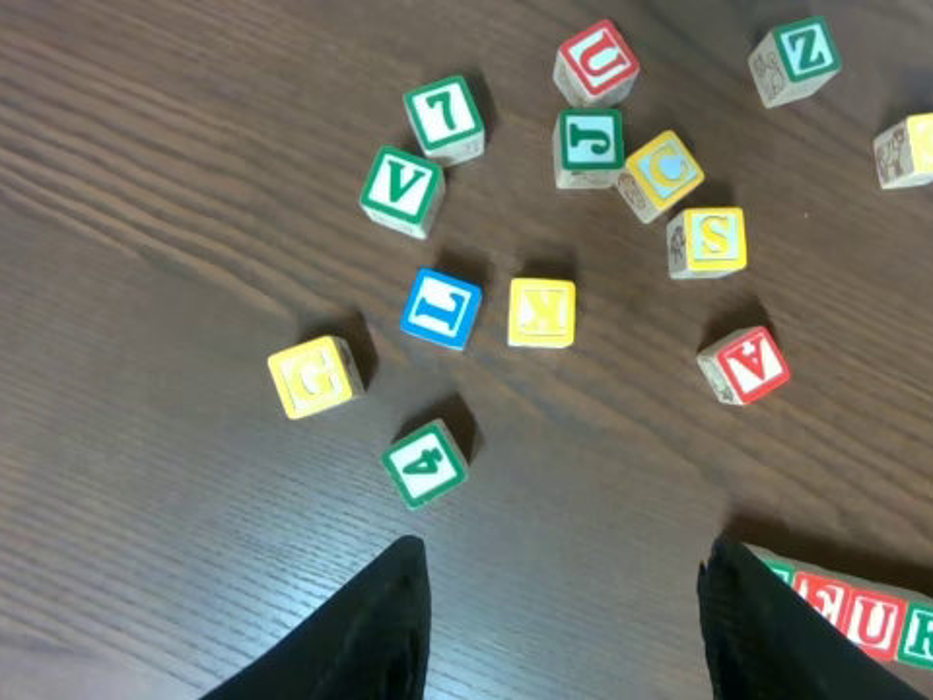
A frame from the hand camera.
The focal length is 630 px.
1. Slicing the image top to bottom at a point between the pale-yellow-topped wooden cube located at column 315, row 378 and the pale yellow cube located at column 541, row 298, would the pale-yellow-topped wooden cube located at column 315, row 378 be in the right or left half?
Left.
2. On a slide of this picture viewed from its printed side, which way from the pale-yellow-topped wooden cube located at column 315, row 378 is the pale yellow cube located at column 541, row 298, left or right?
Right.
